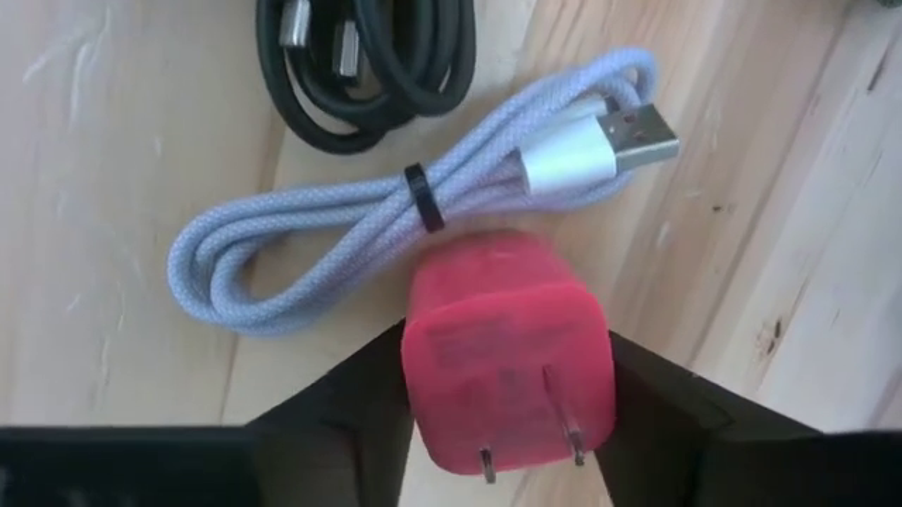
Let me know the depth of the pink charger at x=509, y=368. Answer in centimeters.
=> 7.4 cm
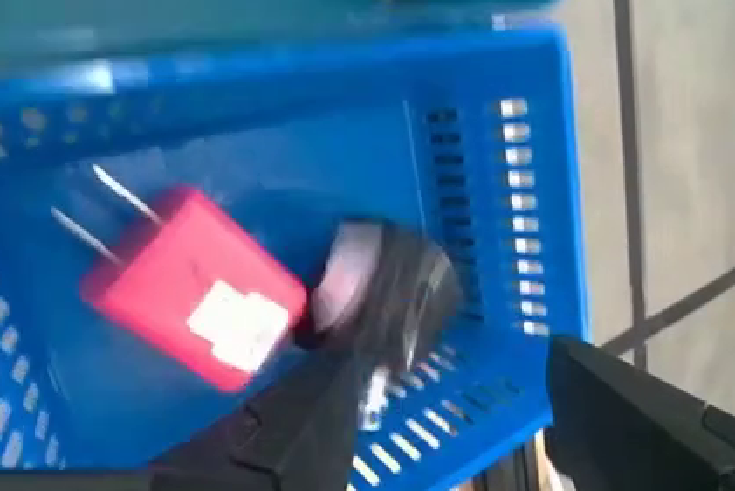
Let me know the depth of the white label at x=240, y=325. Answer in centimeters.
=> 13.1 cm
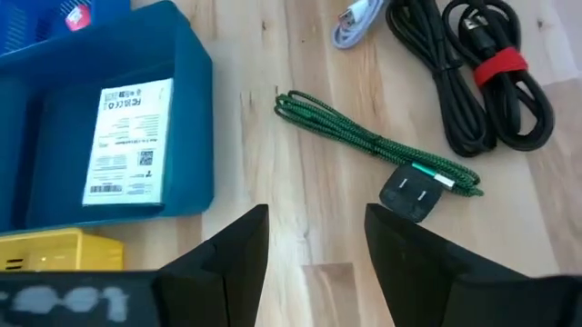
Let me know the depth of the white card at x=132, y=141. Answer in centimeters.
=> 26.6 cm
